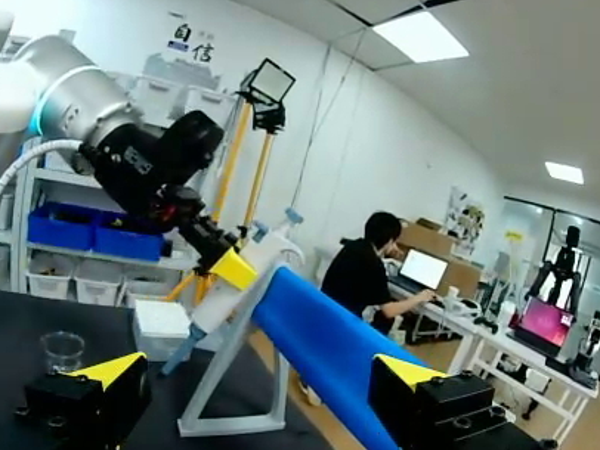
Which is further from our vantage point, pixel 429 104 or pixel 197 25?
pixel 429 104

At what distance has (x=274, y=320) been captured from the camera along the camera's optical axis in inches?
12.06

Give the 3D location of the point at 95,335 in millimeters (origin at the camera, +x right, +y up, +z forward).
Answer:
(-395, -212, 484)

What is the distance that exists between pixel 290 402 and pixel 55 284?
1.749m

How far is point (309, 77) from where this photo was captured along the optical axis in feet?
8.510

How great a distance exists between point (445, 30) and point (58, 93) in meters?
2.444

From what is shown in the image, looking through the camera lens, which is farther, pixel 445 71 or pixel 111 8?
pixel 445 71

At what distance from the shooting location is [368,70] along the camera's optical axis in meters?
2.934

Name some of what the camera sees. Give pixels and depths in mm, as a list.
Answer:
- pale box (164, 320): 522 mm

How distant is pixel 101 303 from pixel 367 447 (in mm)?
2011

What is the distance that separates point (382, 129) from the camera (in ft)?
10.350

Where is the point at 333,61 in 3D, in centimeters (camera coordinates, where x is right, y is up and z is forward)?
(35.3, 156.5, 268.5)

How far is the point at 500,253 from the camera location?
15.671 feet

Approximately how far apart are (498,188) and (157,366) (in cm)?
603.8

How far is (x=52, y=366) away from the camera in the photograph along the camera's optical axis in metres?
0.286

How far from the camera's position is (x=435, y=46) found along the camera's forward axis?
2.060 meters

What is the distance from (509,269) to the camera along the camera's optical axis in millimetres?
4543

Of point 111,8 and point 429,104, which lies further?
point 429,104
